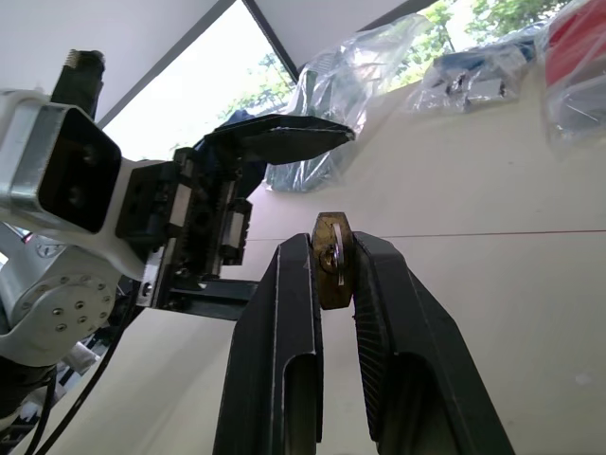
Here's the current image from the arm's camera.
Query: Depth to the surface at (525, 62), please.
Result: 39.9 centimetres
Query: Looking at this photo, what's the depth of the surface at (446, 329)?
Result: 6.5 centimetres
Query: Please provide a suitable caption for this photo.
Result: A robotic gripper holds a small brass-coloured object above a pale tabletop, with another robotic arm nearby.
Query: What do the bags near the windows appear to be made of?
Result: The bags appear to be made of clear plastic.
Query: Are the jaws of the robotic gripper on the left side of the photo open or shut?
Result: The jaws of the gripper on the left are open.
